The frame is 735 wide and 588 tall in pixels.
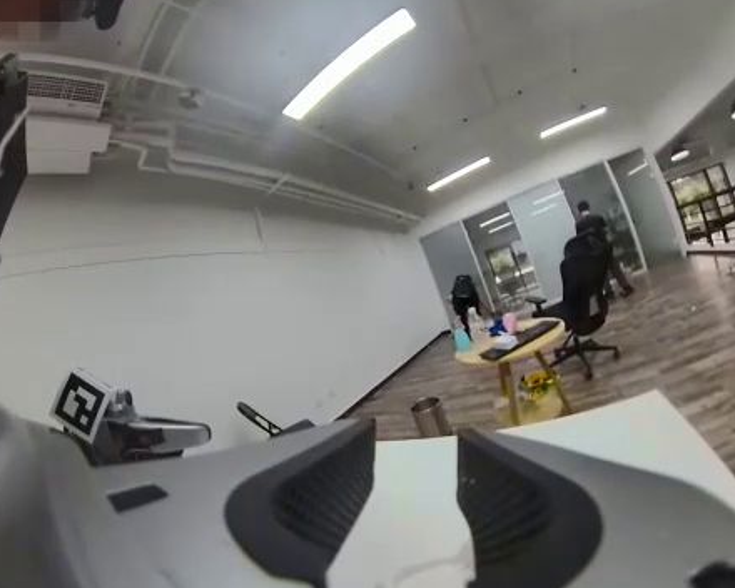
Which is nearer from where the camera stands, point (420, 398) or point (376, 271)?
point (420, 398)

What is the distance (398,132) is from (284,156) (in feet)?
6.302

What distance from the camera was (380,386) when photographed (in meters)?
3.599

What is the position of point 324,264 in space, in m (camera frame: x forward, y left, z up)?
(3.607, 0.609, 0.414)

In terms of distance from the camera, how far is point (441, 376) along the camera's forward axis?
3.065 m

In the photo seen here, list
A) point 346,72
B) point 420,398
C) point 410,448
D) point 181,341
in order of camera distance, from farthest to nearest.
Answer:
1. point 420,398
2. point 181,341
3. point 346,72
4. point 410,448

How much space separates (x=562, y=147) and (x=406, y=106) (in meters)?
3.314

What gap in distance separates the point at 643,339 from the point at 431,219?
4.835 meters

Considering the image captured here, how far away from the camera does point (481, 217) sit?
16.256 ft

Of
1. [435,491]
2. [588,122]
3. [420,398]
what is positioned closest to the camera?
[435,491]

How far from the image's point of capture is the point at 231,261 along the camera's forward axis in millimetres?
2560

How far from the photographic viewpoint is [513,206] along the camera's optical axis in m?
4.516

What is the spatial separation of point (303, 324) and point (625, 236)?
230.60 inches

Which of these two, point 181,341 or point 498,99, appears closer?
point 181,341

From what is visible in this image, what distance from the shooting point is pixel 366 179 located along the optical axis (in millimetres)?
4743

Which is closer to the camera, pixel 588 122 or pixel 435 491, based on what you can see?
pixel 435 491

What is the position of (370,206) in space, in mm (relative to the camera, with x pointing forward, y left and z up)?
(4195, -17, 1494)

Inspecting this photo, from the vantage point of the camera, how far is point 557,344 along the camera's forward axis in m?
2.243

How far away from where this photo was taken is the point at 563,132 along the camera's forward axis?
11.811ft

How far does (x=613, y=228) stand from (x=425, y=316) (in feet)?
14.297

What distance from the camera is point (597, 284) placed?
54.40 inches

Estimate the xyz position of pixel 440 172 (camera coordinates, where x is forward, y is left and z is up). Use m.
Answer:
(5.073, -1.527, 2.692)

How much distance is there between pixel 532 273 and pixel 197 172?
5.525 metres
